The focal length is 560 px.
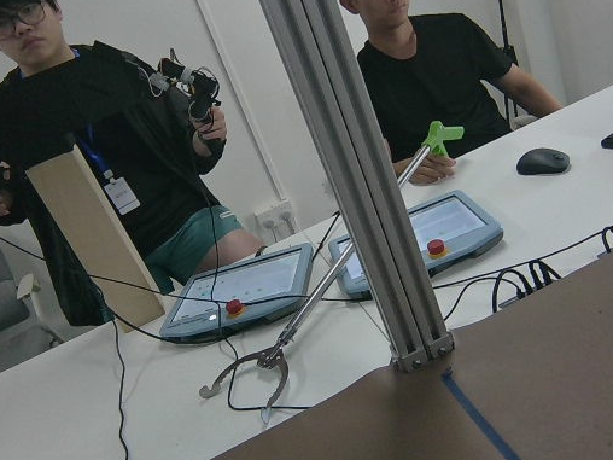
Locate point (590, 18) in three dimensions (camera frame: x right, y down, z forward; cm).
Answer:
(116.7, -86.8, 226.2)

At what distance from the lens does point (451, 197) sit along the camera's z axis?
1151 millimetres

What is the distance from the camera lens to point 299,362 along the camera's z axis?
91.1 cm

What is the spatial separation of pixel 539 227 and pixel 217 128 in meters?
0.751

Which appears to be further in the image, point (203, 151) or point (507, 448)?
point (203, 151)

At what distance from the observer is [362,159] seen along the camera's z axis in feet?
1.752

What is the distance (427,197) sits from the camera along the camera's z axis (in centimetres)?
126.6

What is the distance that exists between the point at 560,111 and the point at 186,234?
1027mm

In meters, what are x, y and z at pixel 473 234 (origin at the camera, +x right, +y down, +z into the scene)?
(0.296, 0.008, 0.992)

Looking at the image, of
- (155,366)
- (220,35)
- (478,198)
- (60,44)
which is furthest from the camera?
(220,35)

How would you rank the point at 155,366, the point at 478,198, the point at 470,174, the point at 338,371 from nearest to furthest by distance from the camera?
the point at 338,371, the point at 155,366, the point at 478,198, the point at 470,174

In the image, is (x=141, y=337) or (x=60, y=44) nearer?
(x=141, y=337)

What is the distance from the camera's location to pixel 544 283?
0.776 m

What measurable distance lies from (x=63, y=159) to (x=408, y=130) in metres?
0.975

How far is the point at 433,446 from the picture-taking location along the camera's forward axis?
54.5 cm

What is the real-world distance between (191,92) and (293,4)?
0.754 m

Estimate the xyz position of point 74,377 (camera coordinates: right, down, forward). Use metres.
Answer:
(-0.464, 0.294, 1.137)

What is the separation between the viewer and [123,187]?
4.860 feet

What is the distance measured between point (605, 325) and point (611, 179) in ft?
1.818

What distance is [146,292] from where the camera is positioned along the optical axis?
1.207m

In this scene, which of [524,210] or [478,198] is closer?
[524,210]

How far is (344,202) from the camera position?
21.50 inches

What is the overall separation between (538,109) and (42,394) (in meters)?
1.509
